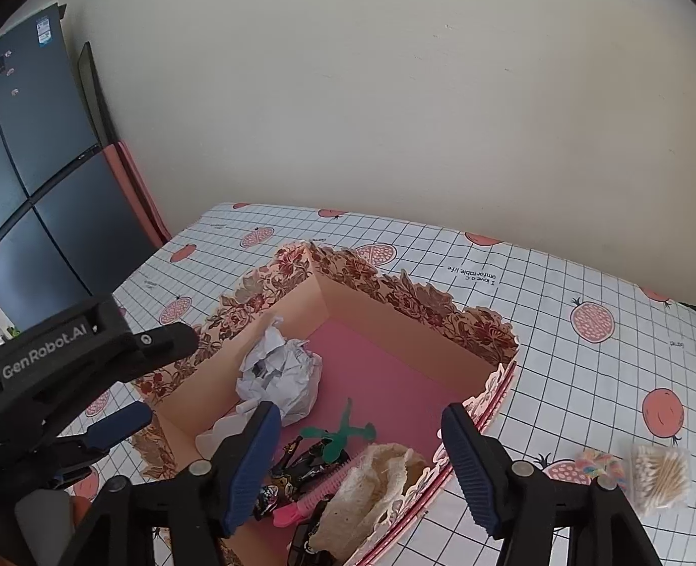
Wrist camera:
Operator: At what distance from the camera does the black toy motorbike at (301, 461) appear, in centimetres? Digits only.
Robot: 22.3
Operator: Which sits further from the lens, the small colourful packet at (599, 465) or the black toy car at (310, 554)?
Robot: small colourful packet
Operator: How far apart, point to point, are the green plastic palm at (339, 433) and the small colourful packet at (599, 465), in centimetres? Digits only.
Robot: 24.7
Operator: Between the black toy car at (310, 554) and the black toy motorbike at (301, 461), how far is it, in centimetres? Digits only.
Robot: 8.7
Operator: What's the depth to the green plastic palm at (339, 433), in centimetres? Digits only.
Robot: 24.3
Operator: Guess how far the spot at pixel (374, 504) is from the lens. I need it in centimetres. Digits only.
Robot: 12.1
